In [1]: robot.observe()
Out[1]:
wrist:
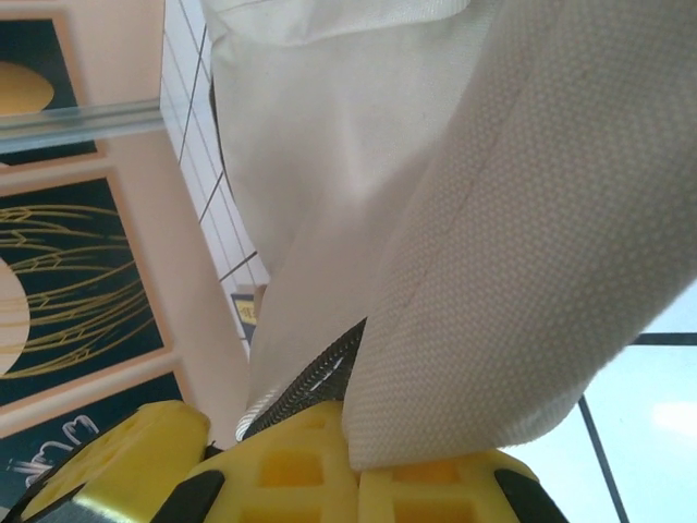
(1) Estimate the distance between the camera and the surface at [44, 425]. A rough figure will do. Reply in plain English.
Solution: The distance from the camera to the surface at [44, 425] comes out to 25 inches.
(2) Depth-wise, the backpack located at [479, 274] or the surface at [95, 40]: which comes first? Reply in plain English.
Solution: Depth-wise, of the backpack located at [479, 274] and the surface at [95, 40], the nearer is the backpack located at [479, 274].
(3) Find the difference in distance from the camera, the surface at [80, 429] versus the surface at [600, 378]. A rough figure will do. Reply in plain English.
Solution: How much farther the surface at [80, 429] is than the surface at [600, 378] from the camera: 20 inches.
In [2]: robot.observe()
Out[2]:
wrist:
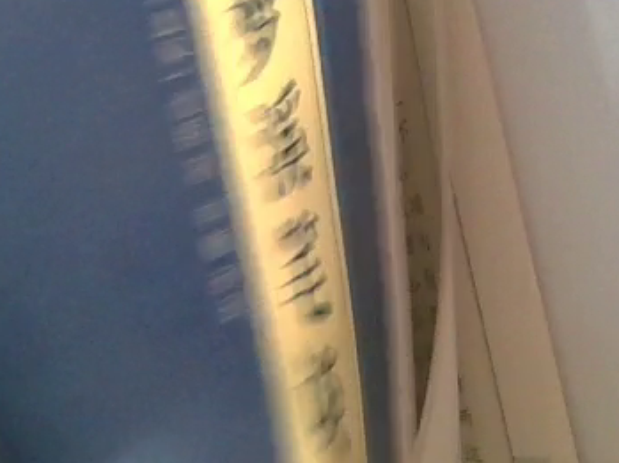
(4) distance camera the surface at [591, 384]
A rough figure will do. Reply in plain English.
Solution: Relative to the camera, the surface at [591, 384] sits at a depth of 4 inches.
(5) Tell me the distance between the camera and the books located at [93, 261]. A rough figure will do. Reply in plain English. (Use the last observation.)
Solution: Measured from the camera, the books located at [93, 261] are 5 inches away.
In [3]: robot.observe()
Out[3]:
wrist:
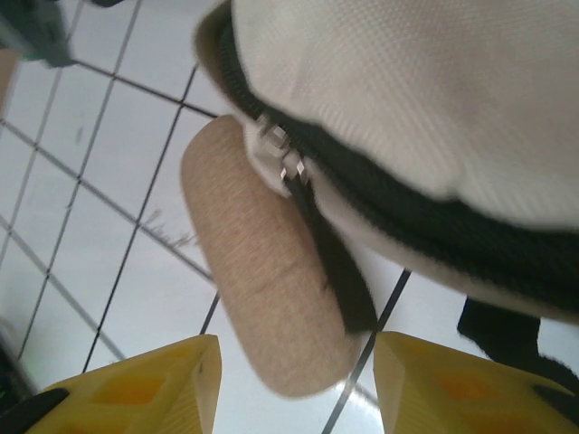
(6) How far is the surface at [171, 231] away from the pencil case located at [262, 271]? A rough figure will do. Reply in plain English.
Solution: The distance of the surface at [171, 231] from the pencil case located at [262, 271] is about 5 inches.
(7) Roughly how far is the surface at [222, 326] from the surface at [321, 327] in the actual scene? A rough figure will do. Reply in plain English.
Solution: Going straight from the surface at [222, 326] to the surface at [321, 327] covers 4 inches.
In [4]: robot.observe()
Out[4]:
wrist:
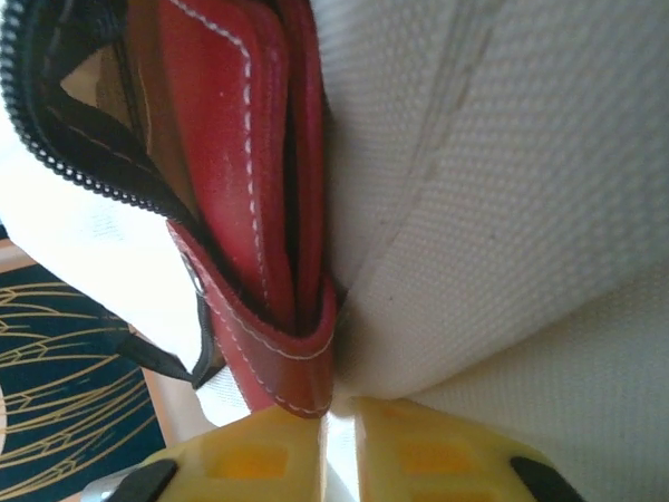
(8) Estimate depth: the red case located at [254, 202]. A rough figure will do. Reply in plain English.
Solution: From the lens, the red case located at [254, 202] is about 3 inches away.
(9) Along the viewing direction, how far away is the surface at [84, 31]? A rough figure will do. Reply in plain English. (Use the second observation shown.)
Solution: Relative to the camera, the surface at [84, 31] sits at a depth of 5 inches.
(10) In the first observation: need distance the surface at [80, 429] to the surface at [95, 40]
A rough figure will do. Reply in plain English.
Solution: As the crow flies, the surface at [80, 429] to the surface at [95, 40] is 22 inches.
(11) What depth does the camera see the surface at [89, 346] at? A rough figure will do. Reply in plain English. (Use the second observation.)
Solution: Measured from the camera, the surface at [89, 346] is 5 inches away.
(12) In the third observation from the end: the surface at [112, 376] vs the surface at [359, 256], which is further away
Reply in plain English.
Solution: When the surface at [112, 376] and the surface at [359, 256] are compared by camera distance, the farther is the surface at [112, 376].
